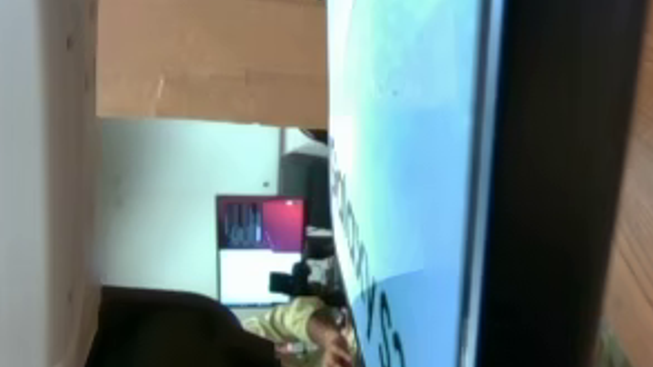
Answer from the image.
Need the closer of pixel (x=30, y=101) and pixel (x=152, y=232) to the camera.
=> pixel (x=30, y=101)
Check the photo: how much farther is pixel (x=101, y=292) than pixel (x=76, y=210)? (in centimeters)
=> 7.3 centimeters
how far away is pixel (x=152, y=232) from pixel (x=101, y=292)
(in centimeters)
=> 360.8 centimeters
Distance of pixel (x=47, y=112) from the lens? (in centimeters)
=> 23.2 centimeters
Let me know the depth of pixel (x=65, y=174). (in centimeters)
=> 24.9 centimeters
